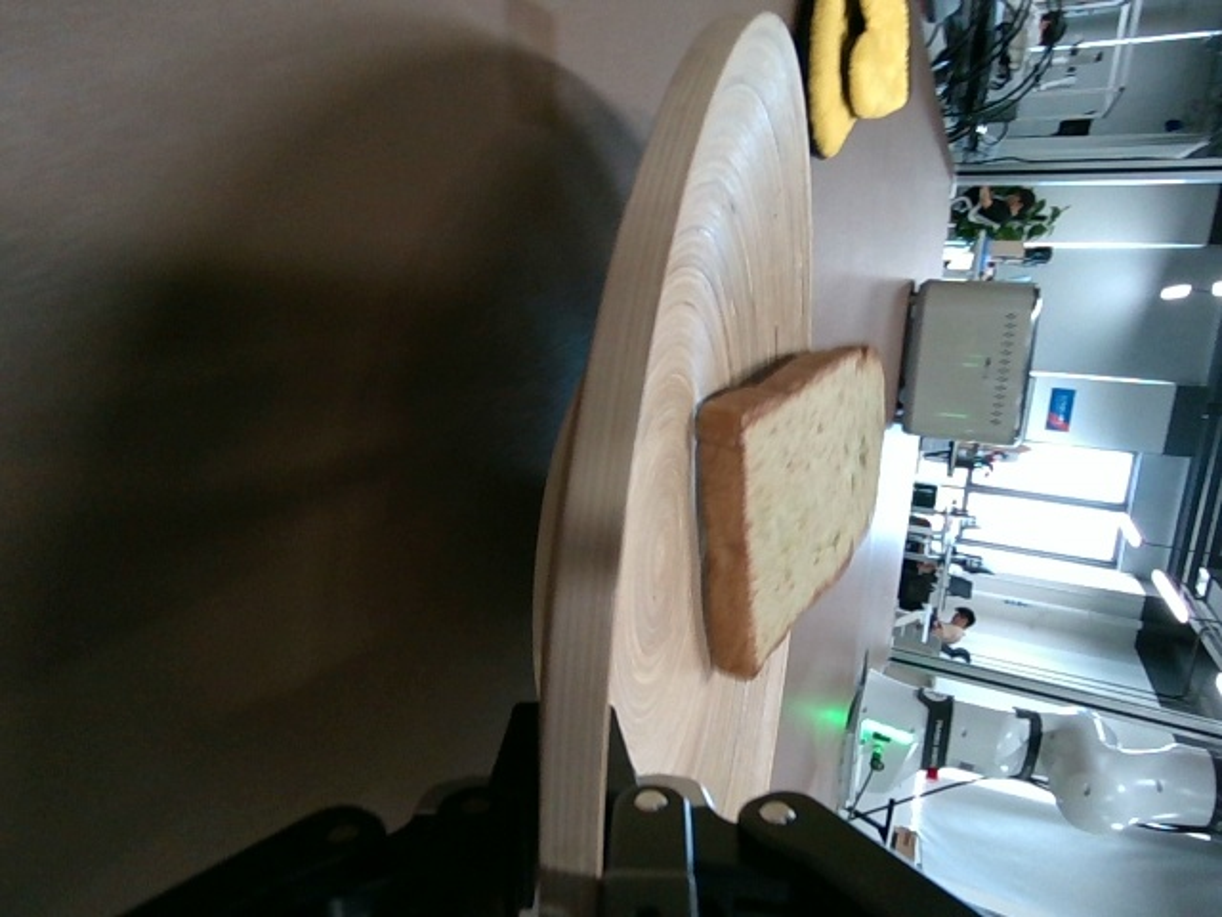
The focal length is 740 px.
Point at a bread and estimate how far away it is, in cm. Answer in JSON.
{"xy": [787, 444], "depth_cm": 25.0}
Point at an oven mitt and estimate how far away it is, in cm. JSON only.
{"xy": [881, 48], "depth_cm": 48.4}
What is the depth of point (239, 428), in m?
0.129
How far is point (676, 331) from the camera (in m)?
0.196
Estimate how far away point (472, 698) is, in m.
0.203
